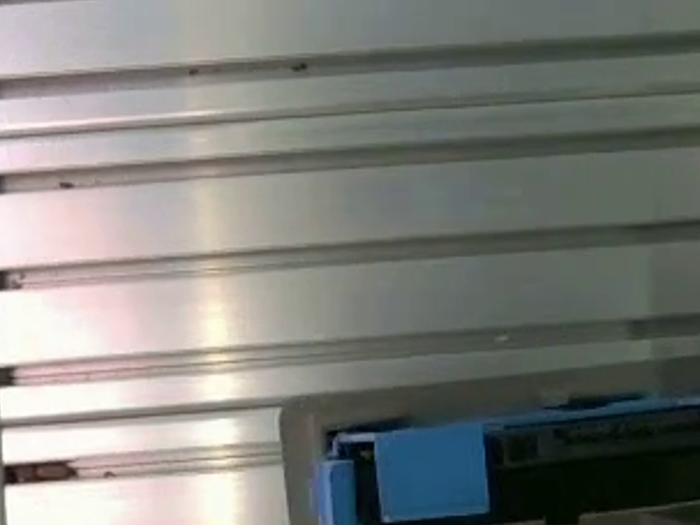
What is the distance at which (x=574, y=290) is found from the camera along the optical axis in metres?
0.382

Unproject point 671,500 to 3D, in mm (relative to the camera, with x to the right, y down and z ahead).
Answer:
(78, 58, 216)

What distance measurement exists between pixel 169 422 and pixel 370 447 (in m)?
0.174

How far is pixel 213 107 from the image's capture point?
15.60 inches

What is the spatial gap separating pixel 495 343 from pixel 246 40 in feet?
0.541

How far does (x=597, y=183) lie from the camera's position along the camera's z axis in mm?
390

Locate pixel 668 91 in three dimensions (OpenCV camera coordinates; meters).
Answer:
(0.137, -0.073, 0.401)

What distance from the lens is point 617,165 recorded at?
391 mm

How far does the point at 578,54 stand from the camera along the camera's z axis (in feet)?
1.313

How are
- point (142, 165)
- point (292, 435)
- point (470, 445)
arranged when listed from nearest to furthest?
1. point (470, 445)
2. point (292, 435)
3. point (142, 165)

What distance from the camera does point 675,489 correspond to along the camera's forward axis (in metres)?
0.217

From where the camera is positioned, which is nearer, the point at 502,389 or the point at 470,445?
the point at 470,445

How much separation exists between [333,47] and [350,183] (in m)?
0.059

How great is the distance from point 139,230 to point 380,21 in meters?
0.134

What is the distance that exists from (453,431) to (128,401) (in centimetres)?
19.9

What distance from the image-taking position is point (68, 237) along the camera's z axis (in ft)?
1.270

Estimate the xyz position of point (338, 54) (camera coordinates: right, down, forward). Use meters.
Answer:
(-0.005, -0.087, 0.401)

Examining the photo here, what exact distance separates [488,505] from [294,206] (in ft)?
0.663

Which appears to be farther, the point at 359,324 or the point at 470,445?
the point at 359,324

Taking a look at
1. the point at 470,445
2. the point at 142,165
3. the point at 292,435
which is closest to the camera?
the point at 470,445

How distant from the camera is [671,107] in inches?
15.57

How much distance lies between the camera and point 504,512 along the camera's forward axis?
8.48 inches
